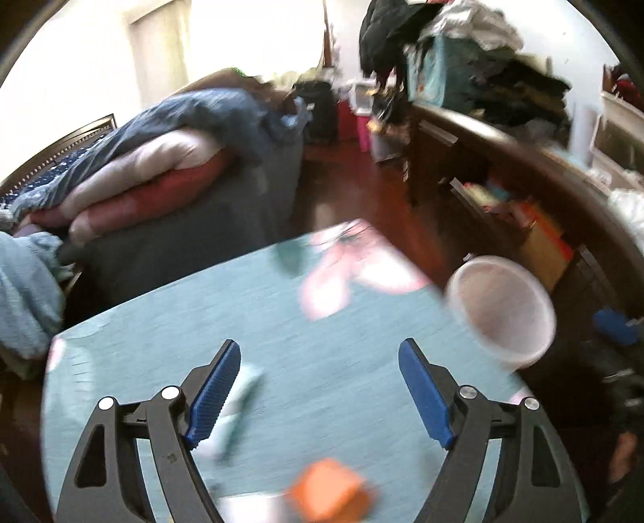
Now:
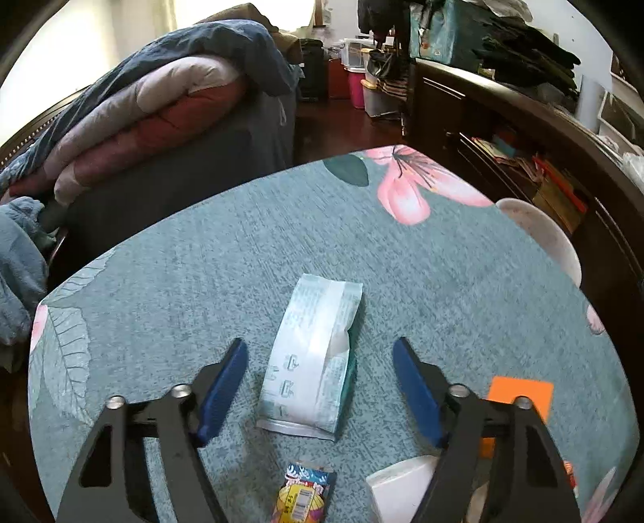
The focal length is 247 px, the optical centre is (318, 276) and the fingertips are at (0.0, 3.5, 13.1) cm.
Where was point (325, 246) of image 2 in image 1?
[250, 333]
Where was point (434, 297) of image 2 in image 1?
[317, 384]
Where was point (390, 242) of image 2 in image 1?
[299, 333]
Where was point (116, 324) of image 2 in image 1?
[113, 367]
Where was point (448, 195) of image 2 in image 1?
[373, 283]
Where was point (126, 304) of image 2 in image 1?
[120, 355]
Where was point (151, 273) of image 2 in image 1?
[138, 336]
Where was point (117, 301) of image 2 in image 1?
[114, 352]
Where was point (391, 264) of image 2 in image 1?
[293, 353]
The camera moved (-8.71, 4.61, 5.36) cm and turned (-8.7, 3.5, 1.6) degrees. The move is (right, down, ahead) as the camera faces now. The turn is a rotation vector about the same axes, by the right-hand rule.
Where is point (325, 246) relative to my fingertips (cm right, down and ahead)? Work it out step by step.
Match in image 1: (250, 333)
Lens distortion: small
Without the rotation = (250, 333) rotated by (8.7, -3.5, -1.6) degrees = (236, 297)
Shift in x = 236 − 325 = -89 px
Pixels from centre = 236 − 318 = -82 px
Depth = (focal length × move right − pixels from centre × move ahead) / shift = (247 × (-8.71) − (-82) × 5.36) / (-89) = (-2151.37 − (-439.52)) / (-89) = -1711.85 / (-89) = 19.2 cm
Right of the camera = (x − centre x) × depth / focal length = (325 − 318) × 19.2 / 247 = 0.5 cm
Down from the camera = (y − centre y) × depth / focal length = (246 − 276) × 19.2 / 247 = -2.3 cm
Offset = (right, down, depth) − fingertips = (0.5, -2.3, 19.2) − (0.0, 3.5, 13.1) = (0.5, -5.8, 6.1) cm
Between the fingers? no
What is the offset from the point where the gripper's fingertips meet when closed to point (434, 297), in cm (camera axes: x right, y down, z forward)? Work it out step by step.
Match in image 1: (317, 384)
Lens distortion: small
Without the rotation = (317, 384) rotated by (8.7, -3.5, -1.6) degrees = (305, 342)
Shift in x = 305 − 434 = -129 px
Pixels from centre = 305 − 318 = -13 px
Depth = (focal length × move right − pixels from centre × move ahead) / shift = (247 × (-8.71) − (-13) × 5.36) / (-129) = (-2151.37 − (-69.68)) / (-129) = -2081.69 / (-129) = 16.1 cm
Right of the camera ≈ 8.3 cm
Down from the camera ≈ 1.5 cm
Offset = (right, down, depth) − fingertips = (8.3, 1.5, 16.1) − (0.0, 3.5, 13.1) = (8.3, -2.0, 3.0) cm
Between the fingers? no
